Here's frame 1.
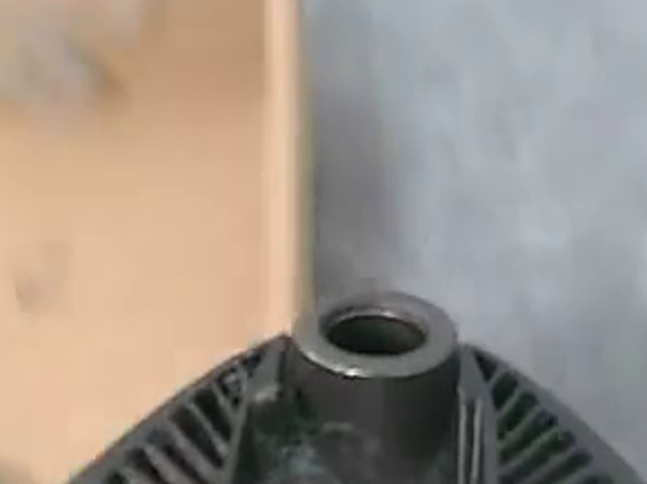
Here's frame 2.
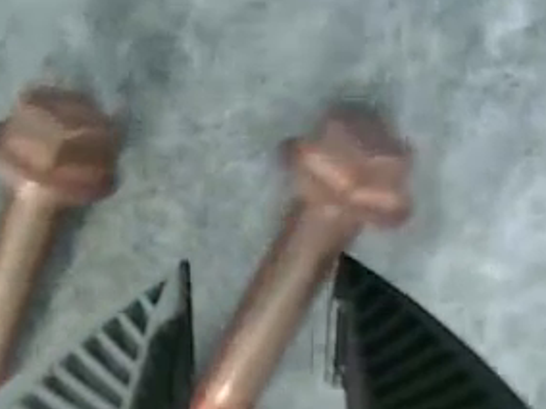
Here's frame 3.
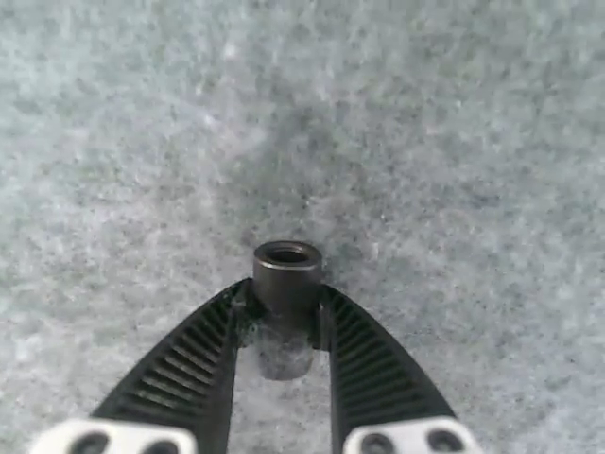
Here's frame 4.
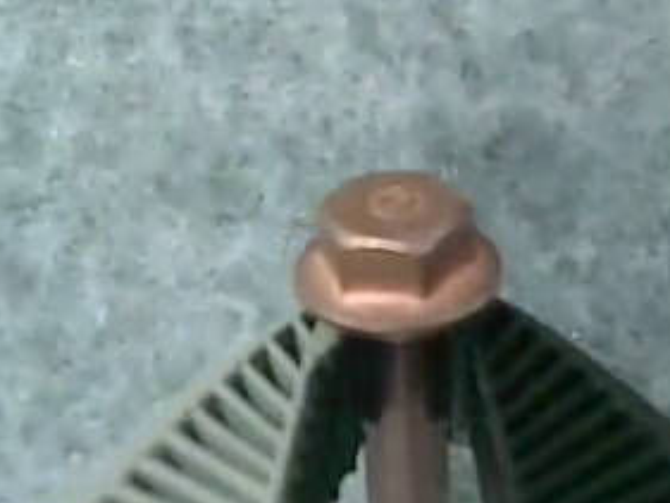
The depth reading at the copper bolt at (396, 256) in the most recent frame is 11cm.
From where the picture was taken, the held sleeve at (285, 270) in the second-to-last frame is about 11cm away.
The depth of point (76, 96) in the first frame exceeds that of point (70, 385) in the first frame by 5cm.
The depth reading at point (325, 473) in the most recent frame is 11cm.
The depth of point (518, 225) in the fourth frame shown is 15cm.
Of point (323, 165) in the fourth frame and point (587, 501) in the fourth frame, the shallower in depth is point (587, 501) in the fourth frame.
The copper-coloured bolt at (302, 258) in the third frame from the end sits 13cm from the camera.
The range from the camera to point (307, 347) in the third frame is 12cm.
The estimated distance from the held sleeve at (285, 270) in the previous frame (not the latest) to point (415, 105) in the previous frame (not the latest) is 6cm.
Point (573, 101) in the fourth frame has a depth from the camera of 15cm.
